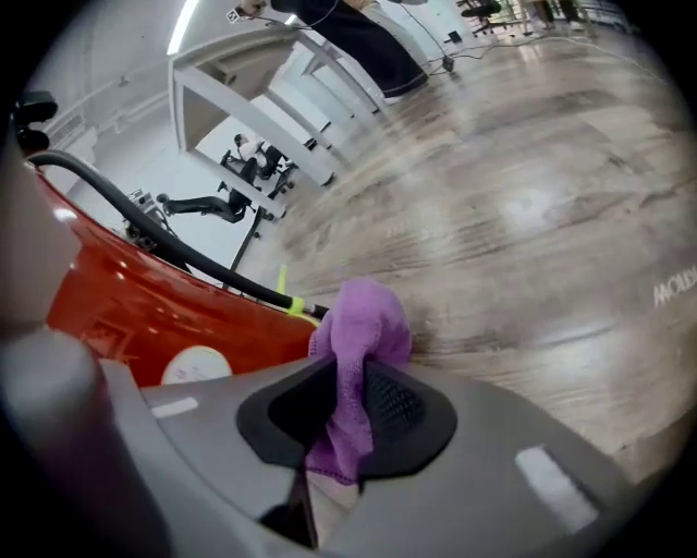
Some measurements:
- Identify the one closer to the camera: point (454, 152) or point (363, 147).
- point (454, 152)
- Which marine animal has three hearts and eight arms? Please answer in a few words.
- The octopus
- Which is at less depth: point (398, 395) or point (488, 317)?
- point (398, 395)
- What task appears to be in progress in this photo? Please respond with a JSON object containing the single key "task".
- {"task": "handling a purple cloth beside a glossy red object"}
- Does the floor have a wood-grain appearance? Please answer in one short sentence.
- Yes, the floor has a wood-grain appearance.
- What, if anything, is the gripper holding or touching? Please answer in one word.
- Cloth
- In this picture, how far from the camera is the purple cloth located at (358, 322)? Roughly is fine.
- 4 inches
